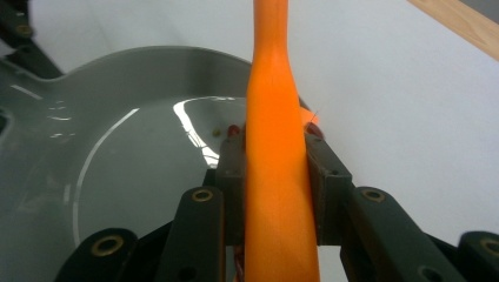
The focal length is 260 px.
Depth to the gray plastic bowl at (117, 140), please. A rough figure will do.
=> Roughly 17 cm.
